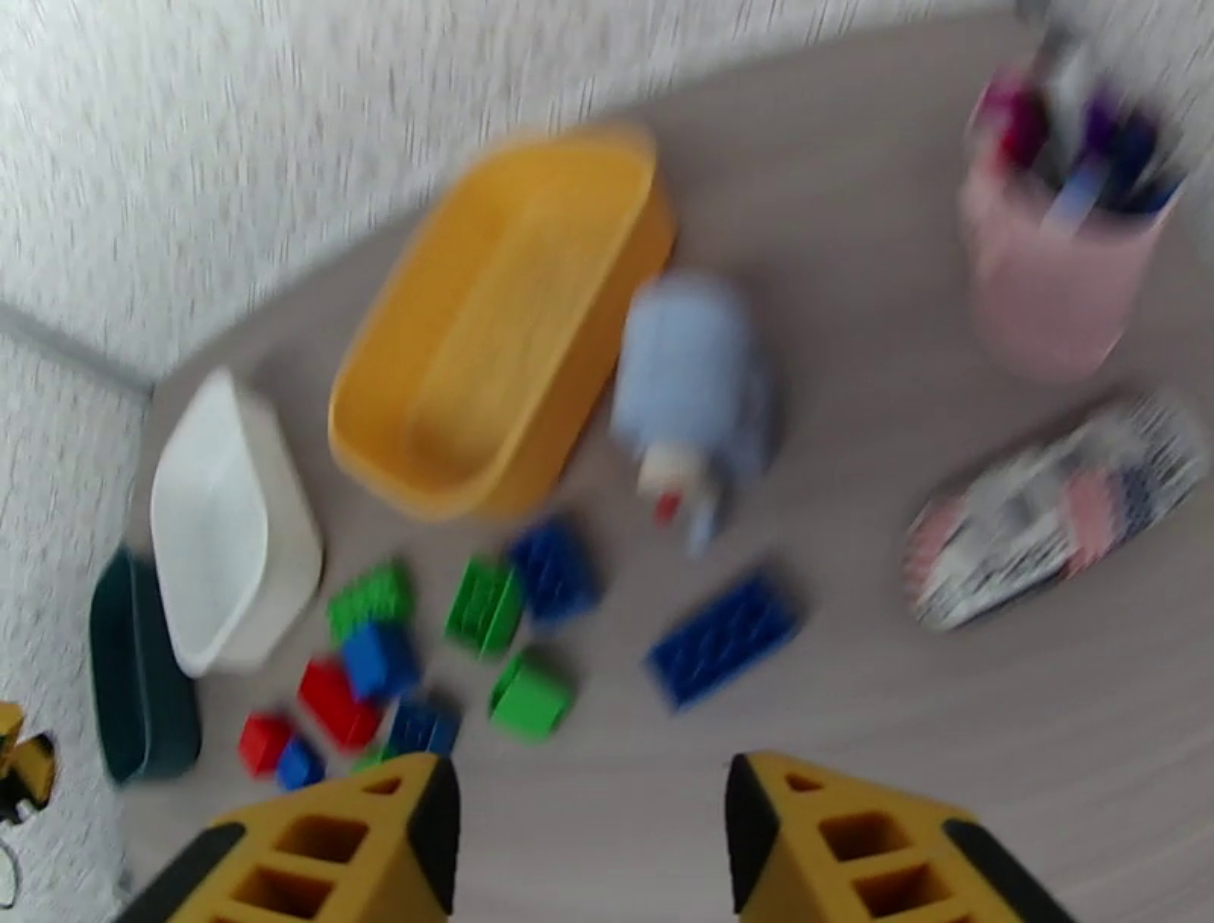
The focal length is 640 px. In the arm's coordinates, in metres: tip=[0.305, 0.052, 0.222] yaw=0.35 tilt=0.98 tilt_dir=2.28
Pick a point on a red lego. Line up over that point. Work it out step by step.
Red lego: pixel (351, 723)
Spot straight below the gripper: (820, 739)
Gap right in the picture ≈ -0.272 m
Gap up in the picture ≈ 0.005 m
Picture right, in the arm's axes = (cos(yaw), sin(yaw)) = (cos(0.35), sin(0.35)) = (0.939, 0.343)
Picture up, in the arm's axes = (-sin(yaw), cos(yaw)) = (-0.343, 0.939)
Move = gap right × picture right + gap up × picture up = -0.272 × (0.939, 0.343) + 0.005 × (-0.343, 0.939) = (-0.257, -0.089) m
New position = tip + move = (0.305, 0.052) + (-0.257, -0.089) = (0.048, -0.037) m
Distance to move = √((-0.257)² + (-0.089)²) = 0.272 m
Lined up before moving (within 0.02 m)? 0.272 ≥ 0.02, so no
